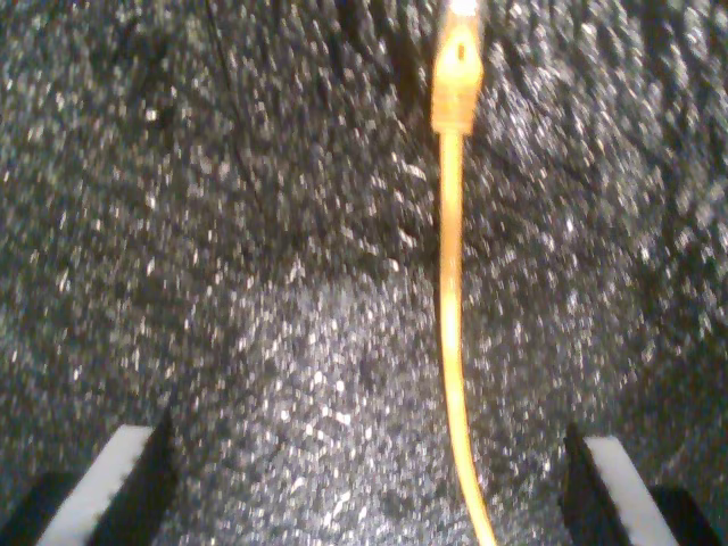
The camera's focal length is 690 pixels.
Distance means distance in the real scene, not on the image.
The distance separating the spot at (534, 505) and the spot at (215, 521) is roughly 11.2 cm.
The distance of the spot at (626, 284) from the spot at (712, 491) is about 9.6 cm.
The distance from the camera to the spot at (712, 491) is 25.9 cm.
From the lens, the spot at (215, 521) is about 23.7 cm away.
